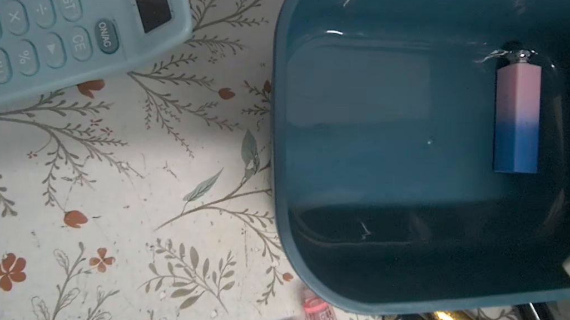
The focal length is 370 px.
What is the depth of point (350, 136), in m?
0.248
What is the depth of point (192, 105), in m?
0.234
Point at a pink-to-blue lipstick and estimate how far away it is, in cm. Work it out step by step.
Location: (517, 126)
Endpoints: (515, 173), (520, 49)
Size in the image = sqrt((520 - 515)^2 + (173 - 49)^2) = 124 px
Real size: about 8.8 cm
Depth = focal length * real size / size in the image = 370 * 8.8 / 124 = 26.3 cm
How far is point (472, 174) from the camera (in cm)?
26.4
